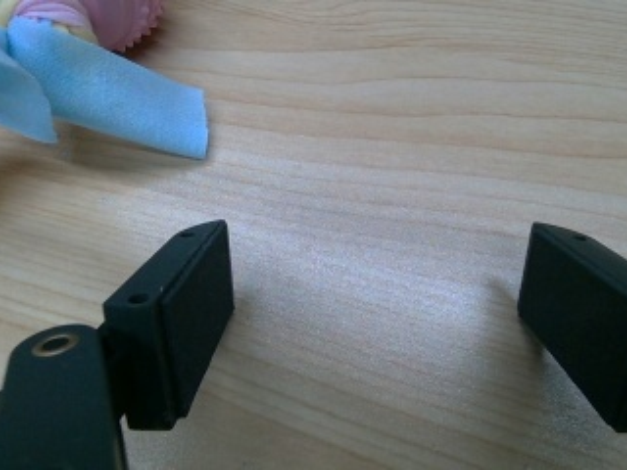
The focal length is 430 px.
From where this photo was taken, how far away is the cloth tails located at <100, 93>? Answer in m. A rough figure will do. Return JSON.
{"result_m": 0.11}
what is distance of the point at <283, 93> to the camera
Answer in m. A rough figure will do. Return JSON.
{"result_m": 0.14}
Range to the point at <473, 232>? Answer in m. A rough figure will do. Return JSON.
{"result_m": 0.11}
The point at <36, 59> is how far from the camera? Answer in m. A rough figure will do. Return JSON.
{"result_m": 0.11}
depth of the point at <390, 159>
Answer in m. A rough figure will do. Return JSON.
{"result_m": 0.12}
How far is the point at <598, 324> from where the picture was taken? Answer in m. A rough figure will do. Return JSON.
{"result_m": 0.07}
